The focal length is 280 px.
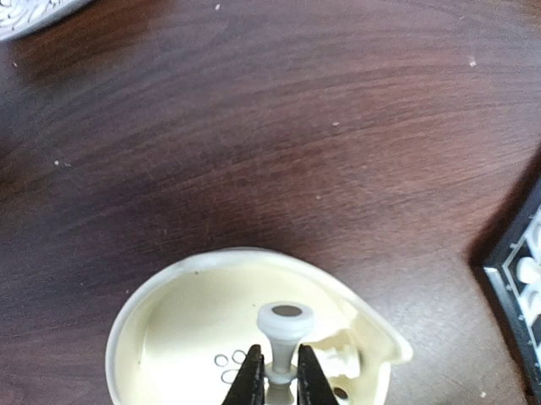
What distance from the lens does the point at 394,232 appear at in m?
0.153

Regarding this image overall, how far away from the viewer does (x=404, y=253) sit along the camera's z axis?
0.503 feet

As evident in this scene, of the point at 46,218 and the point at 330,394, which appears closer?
the point at 330,394

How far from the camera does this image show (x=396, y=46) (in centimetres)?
16.5

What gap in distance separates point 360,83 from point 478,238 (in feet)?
0.426

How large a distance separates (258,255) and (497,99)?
0.222 metres

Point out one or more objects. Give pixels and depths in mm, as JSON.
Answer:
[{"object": "cream bowl", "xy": [169, 278], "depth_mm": 109}]

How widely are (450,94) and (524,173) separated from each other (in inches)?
3.68

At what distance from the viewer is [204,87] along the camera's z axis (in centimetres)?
15.0

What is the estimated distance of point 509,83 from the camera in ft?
0.580

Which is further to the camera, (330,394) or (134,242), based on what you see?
(134,242)

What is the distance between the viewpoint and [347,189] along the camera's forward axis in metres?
0.153

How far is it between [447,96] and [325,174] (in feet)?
0.372

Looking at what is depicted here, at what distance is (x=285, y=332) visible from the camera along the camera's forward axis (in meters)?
0.079

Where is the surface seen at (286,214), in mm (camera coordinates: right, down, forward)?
(4, 2, 148)

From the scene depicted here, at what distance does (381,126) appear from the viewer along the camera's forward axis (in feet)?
0.519

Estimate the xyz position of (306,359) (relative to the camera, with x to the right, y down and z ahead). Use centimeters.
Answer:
(0.9, 4.7, 8.1)
